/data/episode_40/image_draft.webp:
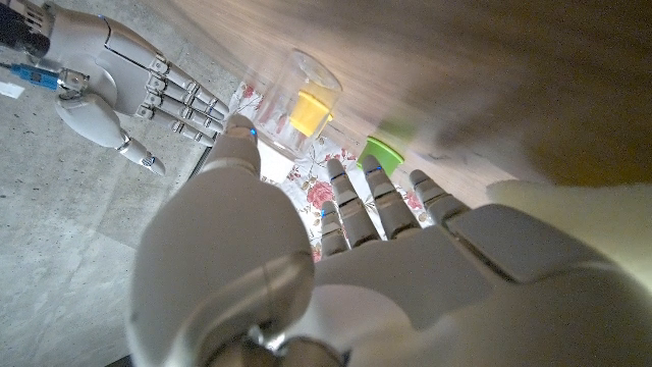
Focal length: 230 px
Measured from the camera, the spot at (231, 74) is 85.1 cm away.
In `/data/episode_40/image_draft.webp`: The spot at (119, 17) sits 56.2 cm from the camera.
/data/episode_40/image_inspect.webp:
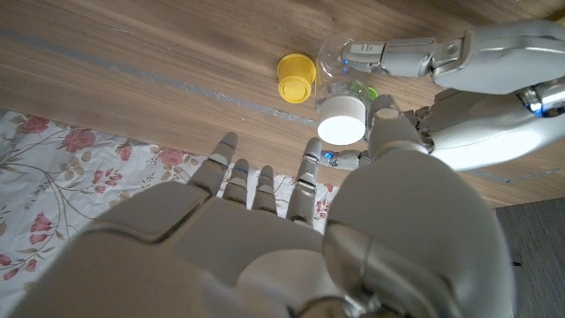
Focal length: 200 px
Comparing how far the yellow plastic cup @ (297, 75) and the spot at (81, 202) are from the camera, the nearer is the yellow plastic cup @ (297, 75).
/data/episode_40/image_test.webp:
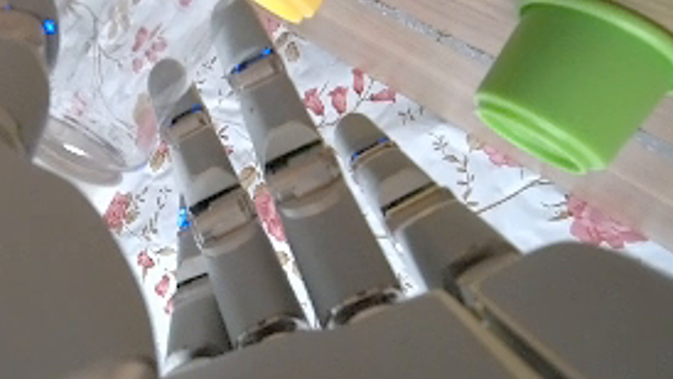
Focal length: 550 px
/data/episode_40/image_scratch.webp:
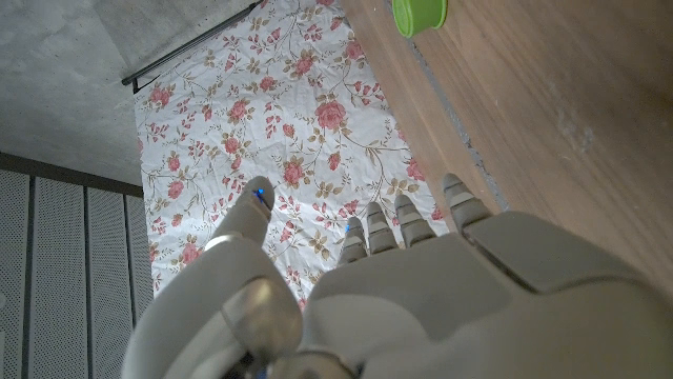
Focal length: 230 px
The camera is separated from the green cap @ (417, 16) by 21.2 cm.
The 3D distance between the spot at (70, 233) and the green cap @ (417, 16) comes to 162.9 cm.
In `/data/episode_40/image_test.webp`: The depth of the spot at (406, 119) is 56.0 cm.
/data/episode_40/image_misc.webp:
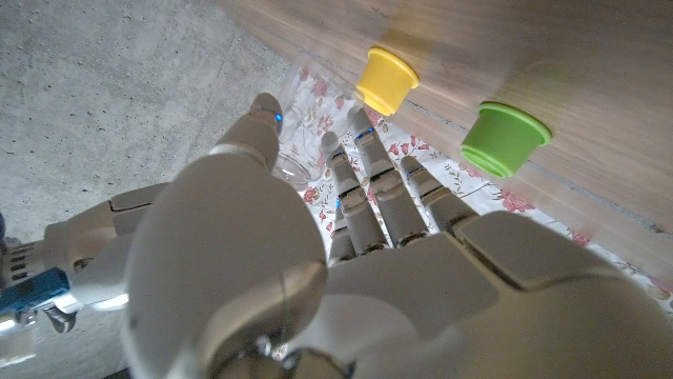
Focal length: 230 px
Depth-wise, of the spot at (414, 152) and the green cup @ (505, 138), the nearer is the green cup @ (505, 138).
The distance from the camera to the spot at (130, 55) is 55.2 cm.
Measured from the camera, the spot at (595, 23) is 7.3 cm away.
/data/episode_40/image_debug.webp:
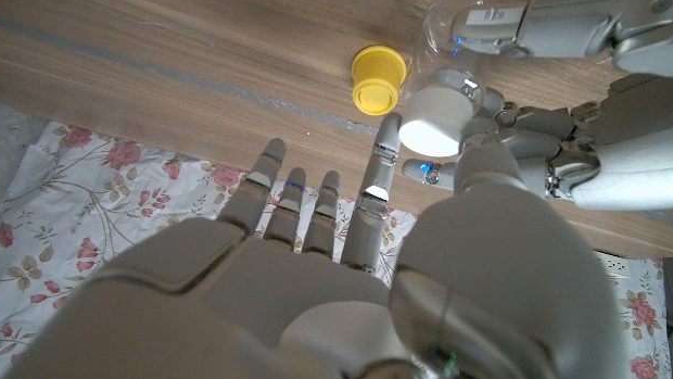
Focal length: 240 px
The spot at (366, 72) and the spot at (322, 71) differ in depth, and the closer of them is the spot at (366, 72).
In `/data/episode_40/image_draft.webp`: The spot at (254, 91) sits 81.0 cm from the camera.
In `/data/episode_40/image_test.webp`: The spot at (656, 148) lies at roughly 26.5 cm from the camera.
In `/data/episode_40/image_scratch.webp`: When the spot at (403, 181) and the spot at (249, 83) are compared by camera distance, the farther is the spot at (249, 83).
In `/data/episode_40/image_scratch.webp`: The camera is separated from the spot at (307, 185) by 60.7 cm.
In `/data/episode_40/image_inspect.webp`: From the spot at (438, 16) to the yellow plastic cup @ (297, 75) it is 15.5 cm.
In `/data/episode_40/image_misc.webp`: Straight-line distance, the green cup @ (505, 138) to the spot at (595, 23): 8.8 cm.
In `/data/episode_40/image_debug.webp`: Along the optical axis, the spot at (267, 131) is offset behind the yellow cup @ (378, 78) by 16.4 cm.
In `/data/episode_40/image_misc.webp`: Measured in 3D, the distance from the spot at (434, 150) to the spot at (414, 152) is 4.4 cm.
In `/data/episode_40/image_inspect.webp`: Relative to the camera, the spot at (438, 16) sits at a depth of 20.0 cm.
